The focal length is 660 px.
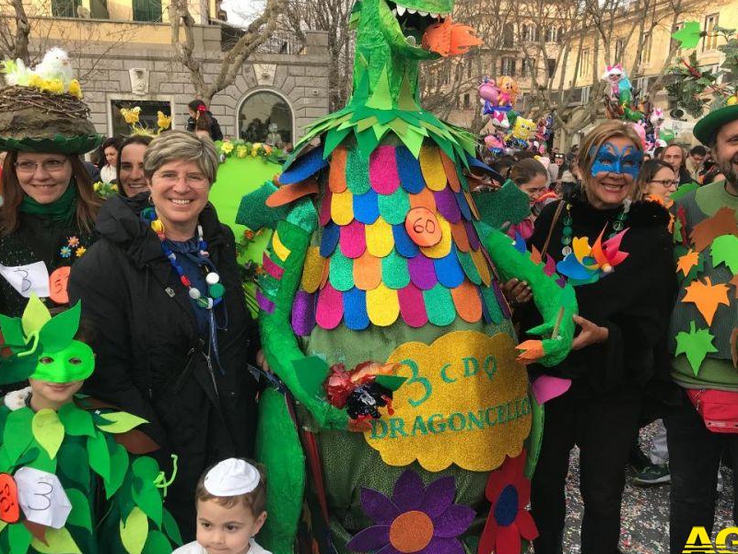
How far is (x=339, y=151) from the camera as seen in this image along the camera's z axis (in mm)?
1933

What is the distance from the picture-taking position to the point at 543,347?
6.03ft

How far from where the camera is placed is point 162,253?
1866 mm

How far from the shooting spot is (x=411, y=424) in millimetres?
1770

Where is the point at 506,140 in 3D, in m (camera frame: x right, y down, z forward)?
(1.60, -1.59, 7.70)

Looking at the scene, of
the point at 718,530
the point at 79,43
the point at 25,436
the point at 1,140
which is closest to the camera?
the point at 25,436

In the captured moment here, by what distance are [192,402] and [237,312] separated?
0.95 feet

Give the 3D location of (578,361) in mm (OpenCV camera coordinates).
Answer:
(701, 284, 2210)

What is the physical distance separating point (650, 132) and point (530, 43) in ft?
57.7

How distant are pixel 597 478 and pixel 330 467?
1024 millimetres

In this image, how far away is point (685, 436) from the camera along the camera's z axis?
2.33m

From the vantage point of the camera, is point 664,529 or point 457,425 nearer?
point 457,425

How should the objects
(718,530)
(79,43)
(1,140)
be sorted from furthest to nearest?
1. (79,43)
2. (718,530)
3. (1,140)

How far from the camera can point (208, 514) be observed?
63.6 inches

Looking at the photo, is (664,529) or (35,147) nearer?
(35,147)

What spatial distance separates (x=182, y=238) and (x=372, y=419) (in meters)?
0.77

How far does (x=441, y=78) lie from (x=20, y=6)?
47.9 ft

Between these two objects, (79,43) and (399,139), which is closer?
(399,139)

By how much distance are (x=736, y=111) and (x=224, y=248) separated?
1.73 metres

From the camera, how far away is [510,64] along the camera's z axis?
1082 inches

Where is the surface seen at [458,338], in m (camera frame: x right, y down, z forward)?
(0.25, 0.17, 1.82)

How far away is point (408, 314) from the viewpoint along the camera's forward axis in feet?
5.86

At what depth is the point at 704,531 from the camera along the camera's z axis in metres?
2.32
